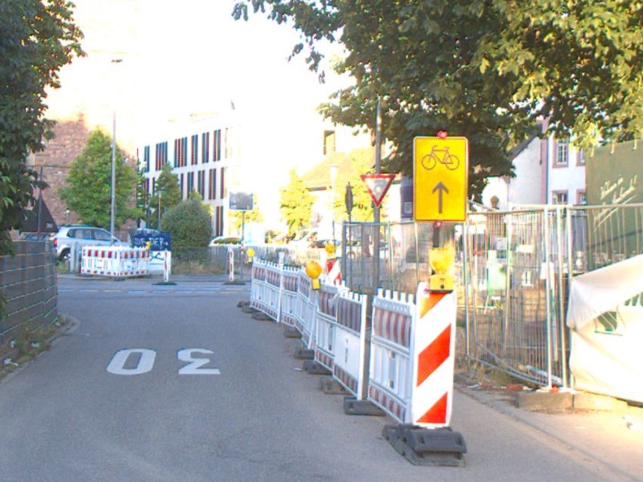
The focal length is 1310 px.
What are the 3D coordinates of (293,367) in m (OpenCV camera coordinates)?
(-0.37, 1.55, 16.71)

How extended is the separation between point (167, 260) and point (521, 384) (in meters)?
33.0

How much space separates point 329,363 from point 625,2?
5.38 meters

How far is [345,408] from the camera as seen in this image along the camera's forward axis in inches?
506

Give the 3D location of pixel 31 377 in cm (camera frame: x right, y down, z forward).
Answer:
(-341, 154, 1519)

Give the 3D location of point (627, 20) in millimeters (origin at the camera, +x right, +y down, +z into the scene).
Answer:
(3383, -2333, 14945)

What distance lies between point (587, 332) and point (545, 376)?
144 cm

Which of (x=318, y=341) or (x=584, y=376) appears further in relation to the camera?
(x=318, y=341)

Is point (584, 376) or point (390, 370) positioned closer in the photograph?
point (390, 370)

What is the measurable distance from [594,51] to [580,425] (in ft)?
18.0

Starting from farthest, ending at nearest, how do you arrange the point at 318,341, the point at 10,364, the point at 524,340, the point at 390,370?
1. the point at 318,341
2. the point at 524,340
3. the point at 10,364
4. the point at 390,370

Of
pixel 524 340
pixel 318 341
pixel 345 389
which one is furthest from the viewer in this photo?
pixel 318 341

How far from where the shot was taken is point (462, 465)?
9.76 meters

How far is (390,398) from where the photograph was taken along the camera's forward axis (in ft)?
39.2

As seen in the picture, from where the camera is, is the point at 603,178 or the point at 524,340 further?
the point at 524,340

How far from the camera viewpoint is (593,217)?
15.7 metres

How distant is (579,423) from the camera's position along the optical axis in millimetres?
12212

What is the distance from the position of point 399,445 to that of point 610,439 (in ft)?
6.51

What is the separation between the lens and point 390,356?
12.3 m

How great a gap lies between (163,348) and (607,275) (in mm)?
8165

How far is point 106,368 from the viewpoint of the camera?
1618 centimetres

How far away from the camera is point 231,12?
1710cm

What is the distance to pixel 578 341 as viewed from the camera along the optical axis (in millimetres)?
13703
